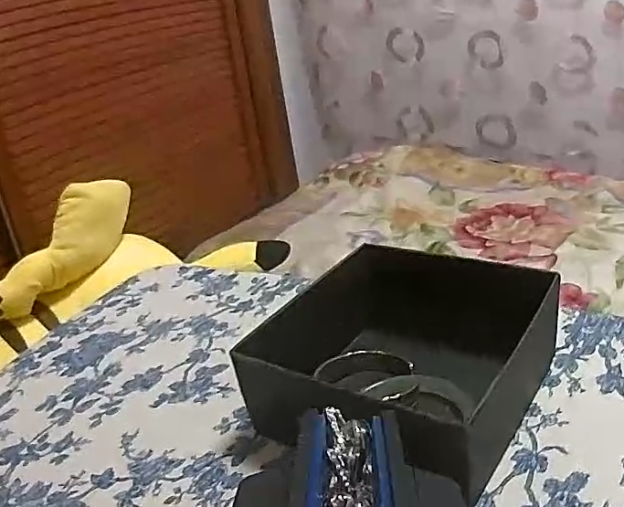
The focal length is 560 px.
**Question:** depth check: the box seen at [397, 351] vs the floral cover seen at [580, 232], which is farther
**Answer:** The floral cover is further.

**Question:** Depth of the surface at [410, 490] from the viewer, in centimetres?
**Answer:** It's about 8.9 centimetres away.

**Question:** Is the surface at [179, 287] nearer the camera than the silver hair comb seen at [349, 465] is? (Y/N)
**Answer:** N.

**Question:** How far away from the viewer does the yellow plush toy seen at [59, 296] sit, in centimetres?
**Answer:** About 69.8 centimetres.

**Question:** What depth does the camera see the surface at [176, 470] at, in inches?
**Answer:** About 11.0 inches.

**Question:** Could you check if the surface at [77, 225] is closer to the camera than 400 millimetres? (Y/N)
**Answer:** N.

